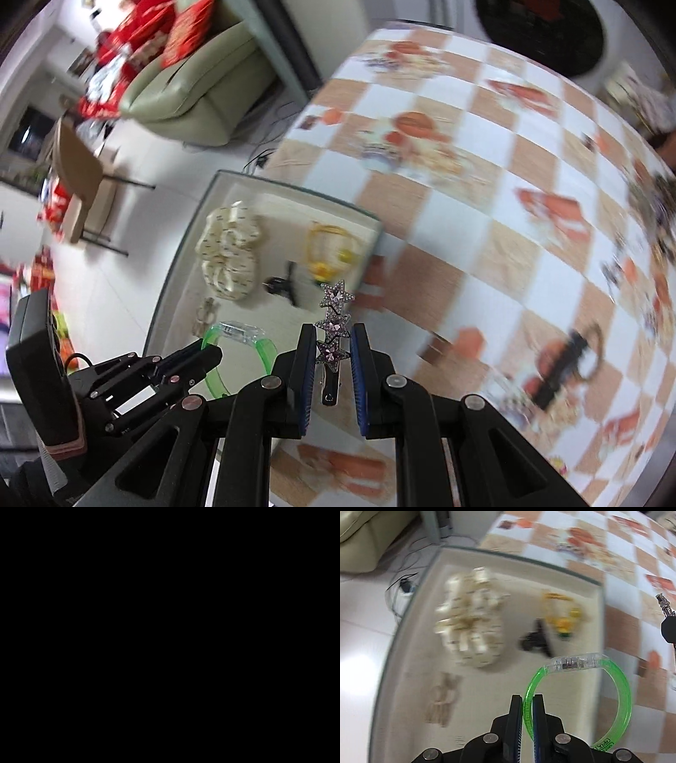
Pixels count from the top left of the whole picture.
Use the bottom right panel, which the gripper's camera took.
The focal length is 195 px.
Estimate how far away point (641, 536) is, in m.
0.339
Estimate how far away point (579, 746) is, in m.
0.070
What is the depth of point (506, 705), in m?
0.189
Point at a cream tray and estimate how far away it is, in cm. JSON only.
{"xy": [415, 611], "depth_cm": 18.6}
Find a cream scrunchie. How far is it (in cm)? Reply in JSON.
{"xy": [472, 621], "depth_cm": 18.0}
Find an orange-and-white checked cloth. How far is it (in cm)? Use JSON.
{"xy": [635, 546], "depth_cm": 32.1}
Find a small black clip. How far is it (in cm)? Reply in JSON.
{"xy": [536, 638], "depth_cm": 20.1}
